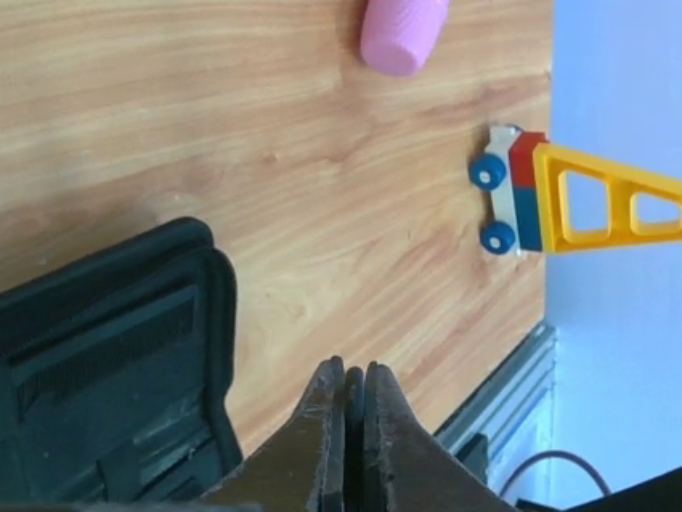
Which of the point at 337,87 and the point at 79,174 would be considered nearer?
the point at 79,174

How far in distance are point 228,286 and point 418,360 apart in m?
0.26

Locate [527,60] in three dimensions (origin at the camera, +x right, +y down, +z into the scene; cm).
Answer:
(16.4, -17.1, 61.4)

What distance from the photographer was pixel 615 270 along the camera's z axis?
723mm

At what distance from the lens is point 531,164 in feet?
1.75

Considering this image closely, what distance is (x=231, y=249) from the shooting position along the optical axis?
0.34 metres

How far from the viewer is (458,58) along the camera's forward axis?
0.51m

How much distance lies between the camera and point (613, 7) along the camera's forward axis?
642 mm

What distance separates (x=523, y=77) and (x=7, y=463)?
1.704ft

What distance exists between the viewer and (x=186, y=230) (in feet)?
0.92

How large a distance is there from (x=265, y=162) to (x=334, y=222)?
0.07 m

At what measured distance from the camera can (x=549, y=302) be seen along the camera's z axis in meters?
0.78

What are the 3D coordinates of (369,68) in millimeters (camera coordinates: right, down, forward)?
(18, -111, 418)

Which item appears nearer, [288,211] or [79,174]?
[79,174]

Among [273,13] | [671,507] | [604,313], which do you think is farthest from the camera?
[604,313]

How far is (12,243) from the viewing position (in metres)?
0.25

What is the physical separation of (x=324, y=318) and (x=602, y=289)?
435 millimetres

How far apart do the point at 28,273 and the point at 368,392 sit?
0.604 ft

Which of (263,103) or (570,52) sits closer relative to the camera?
(263,103)

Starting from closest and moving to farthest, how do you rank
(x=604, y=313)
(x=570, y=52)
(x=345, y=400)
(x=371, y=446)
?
(x=371, y=446)
(x=345, y=400)
(x=570, y=52)
(x=604, y=313)

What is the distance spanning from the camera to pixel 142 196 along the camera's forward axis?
29.6cm

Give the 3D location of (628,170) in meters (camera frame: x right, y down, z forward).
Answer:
(0.209, -0.061, 0.500)

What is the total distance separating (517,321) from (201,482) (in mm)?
433
